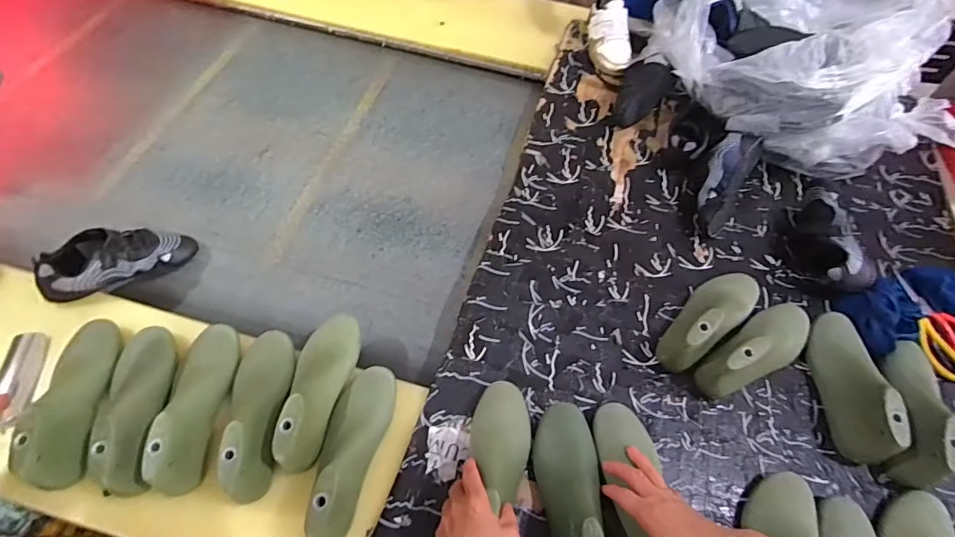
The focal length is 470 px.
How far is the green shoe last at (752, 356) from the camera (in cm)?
66.9
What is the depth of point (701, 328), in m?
0.660
